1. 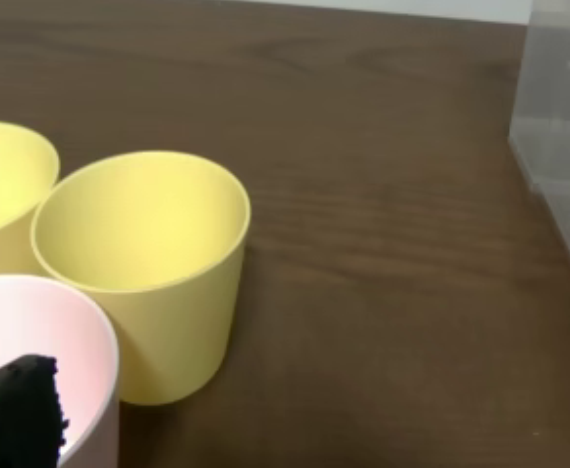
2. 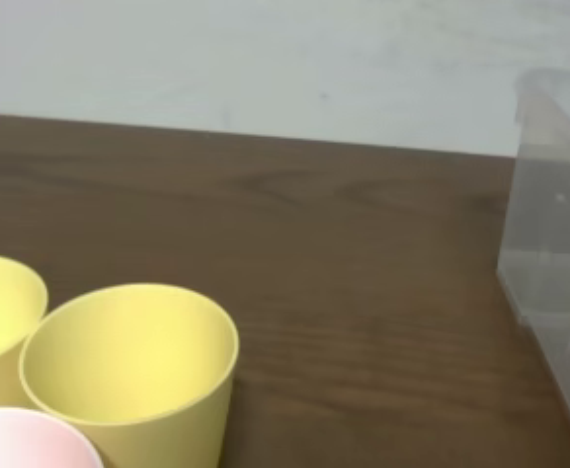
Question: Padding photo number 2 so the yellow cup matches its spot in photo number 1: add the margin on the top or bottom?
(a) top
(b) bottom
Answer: b

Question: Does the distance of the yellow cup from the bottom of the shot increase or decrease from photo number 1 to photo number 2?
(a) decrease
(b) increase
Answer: a

